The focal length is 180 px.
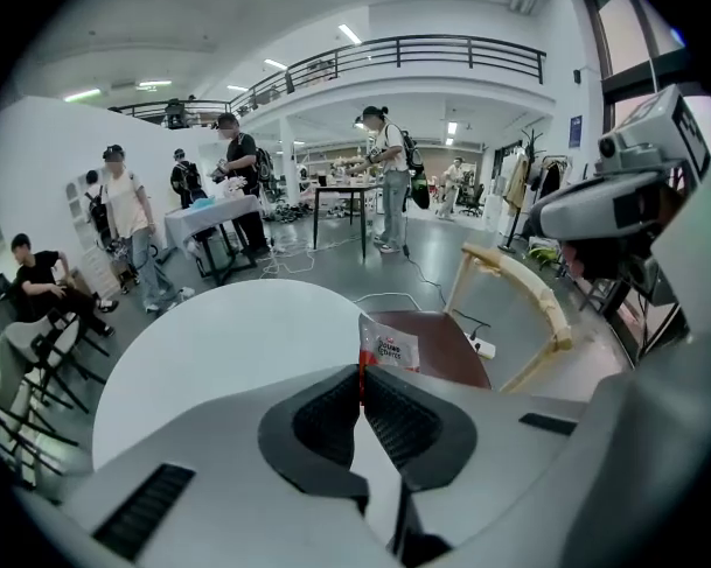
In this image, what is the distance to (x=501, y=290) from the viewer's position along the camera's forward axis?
146.4cm

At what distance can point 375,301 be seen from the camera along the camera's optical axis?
4.788 feet

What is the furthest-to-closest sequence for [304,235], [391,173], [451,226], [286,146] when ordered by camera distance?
[286,146] → [451,226] → [304,235] → [391,173]

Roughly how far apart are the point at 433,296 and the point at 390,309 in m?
0.439

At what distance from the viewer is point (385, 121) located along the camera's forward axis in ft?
5.178

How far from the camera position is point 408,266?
1940 millimetres

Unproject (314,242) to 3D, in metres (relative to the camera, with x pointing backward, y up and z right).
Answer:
(-2.209, 0.542, -0.529)

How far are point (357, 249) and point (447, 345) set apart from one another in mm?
1922

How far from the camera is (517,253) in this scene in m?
2.296

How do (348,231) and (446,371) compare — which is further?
(348,231)

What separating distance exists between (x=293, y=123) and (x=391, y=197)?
189.43 inches

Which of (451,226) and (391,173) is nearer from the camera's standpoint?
(391,173)

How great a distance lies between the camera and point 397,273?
1.815 metres

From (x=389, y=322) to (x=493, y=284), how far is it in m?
1.615

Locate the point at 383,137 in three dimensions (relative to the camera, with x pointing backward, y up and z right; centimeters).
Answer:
(-160.6, 165.1, 31.2)

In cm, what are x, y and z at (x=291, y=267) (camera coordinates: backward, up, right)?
(-192.9, 18.2, -72.7)

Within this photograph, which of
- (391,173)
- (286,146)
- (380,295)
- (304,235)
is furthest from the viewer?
(286,146)

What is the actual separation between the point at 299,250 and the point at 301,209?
2.327 m

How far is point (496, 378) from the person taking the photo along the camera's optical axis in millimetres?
798

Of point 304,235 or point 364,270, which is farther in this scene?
point 304,235

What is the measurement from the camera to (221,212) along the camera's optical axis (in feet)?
4.160

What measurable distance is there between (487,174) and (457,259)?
17.046ft

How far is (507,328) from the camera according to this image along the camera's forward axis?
3.571 ft
